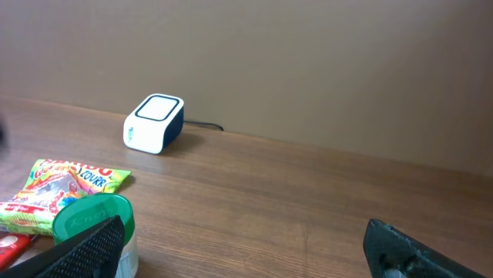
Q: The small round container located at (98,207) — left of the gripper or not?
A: yes
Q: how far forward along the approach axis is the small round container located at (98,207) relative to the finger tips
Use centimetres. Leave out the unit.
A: 11.6
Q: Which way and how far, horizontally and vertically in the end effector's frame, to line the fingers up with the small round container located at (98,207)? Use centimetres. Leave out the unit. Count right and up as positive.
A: (-14.1, -8.8)
